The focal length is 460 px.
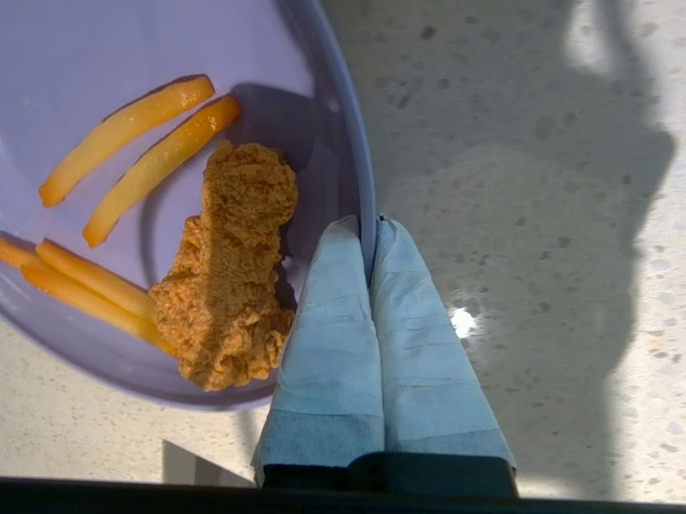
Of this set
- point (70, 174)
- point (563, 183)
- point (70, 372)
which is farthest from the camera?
point (70, 372)

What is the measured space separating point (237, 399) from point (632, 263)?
143 millimetres

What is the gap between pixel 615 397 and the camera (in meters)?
0.163

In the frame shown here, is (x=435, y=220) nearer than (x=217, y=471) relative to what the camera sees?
Yes

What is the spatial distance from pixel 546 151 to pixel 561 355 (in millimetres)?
72

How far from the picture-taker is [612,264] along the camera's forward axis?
14.2 centimetres

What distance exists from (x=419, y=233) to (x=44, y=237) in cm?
15.6

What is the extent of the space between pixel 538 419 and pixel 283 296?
107 millimetres

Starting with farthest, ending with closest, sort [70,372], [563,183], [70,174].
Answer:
1. [70,372]
2. [70,174]
3. [563,183]

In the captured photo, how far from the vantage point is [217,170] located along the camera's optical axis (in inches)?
5.65

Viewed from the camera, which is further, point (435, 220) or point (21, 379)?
point (21, 379)

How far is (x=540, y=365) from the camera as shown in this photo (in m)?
0.165

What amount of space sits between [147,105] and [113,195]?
0.037 metres

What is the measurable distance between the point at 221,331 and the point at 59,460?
211 millimetres

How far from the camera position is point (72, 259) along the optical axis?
0.601 ft

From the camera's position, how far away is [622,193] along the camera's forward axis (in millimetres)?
132

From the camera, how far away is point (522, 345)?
0.535 feet

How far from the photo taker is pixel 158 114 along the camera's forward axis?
5.95 inches

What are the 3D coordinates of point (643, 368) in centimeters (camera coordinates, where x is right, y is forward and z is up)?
(9.9, 15.5, -3.7)

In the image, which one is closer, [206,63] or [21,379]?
[206,63]

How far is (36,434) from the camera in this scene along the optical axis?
0.271 meters

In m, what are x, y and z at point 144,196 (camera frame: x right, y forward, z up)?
(-0.075, 0.170, 0.023)

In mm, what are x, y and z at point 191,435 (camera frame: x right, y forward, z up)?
(-77, 230, -91)
